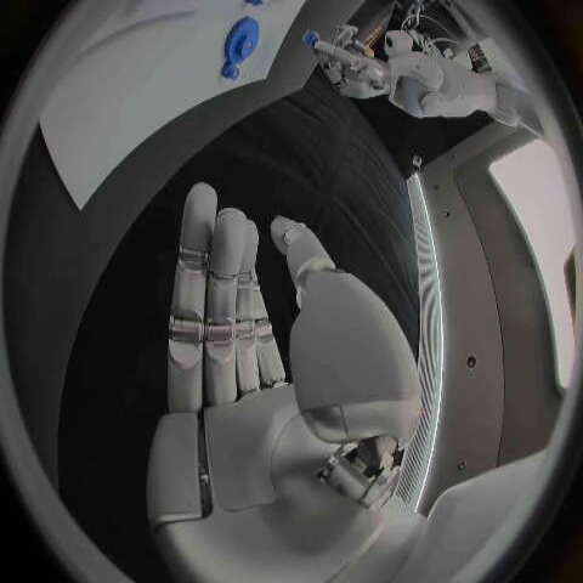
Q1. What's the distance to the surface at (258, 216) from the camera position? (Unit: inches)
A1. 21.6 in

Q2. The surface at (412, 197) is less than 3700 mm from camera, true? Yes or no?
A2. Yes

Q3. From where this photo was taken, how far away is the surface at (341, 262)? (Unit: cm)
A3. 71.6 cm

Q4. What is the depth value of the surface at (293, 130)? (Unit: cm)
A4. 76.4 cm

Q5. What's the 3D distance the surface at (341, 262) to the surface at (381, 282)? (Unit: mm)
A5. 336 mm

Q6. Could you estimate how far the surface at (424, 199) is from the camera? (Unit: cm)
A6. 165.4 cm

